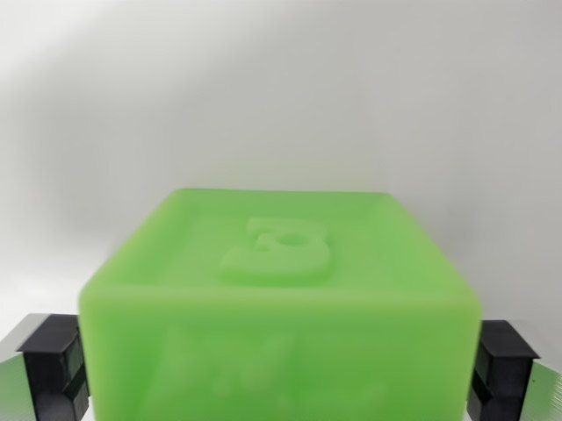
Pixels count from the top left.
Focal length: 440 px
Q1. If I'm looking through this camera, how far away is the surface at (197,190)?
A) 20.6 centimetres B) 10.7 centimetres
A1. B

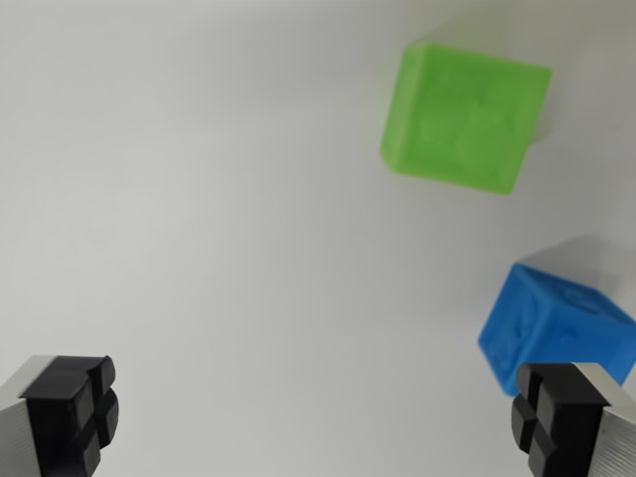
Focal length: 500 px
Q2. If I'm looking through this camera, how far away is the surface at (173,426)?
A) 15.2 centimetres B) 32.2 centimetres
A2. B

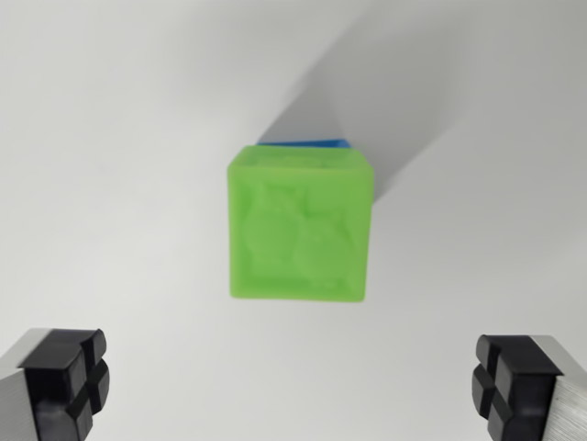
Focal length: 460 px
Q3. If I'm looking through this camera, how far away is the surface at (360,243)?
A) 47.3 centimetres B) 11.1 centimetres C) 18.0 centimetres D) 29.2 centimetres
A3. C

